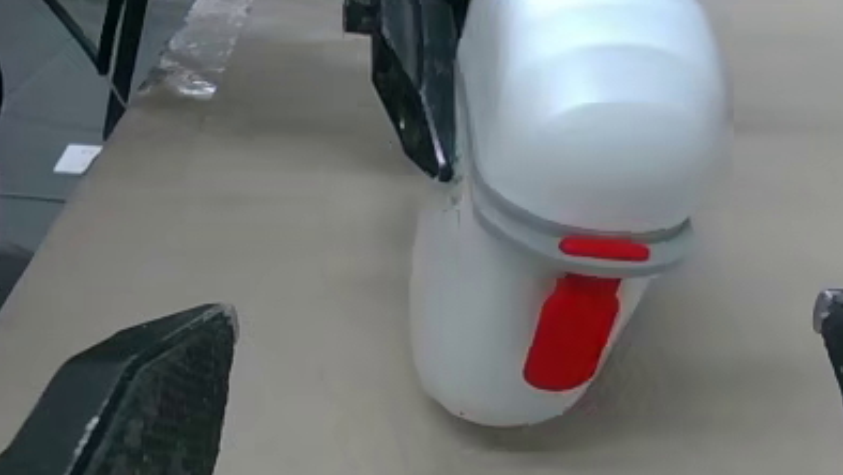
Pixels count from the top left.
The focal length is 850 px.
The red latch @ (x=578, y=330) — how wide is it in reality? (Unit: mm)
The red latch @ (x=578, y=330): about 14 mm.
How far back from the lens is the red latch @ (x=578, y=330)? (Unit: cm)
Close to 16.1 cm.
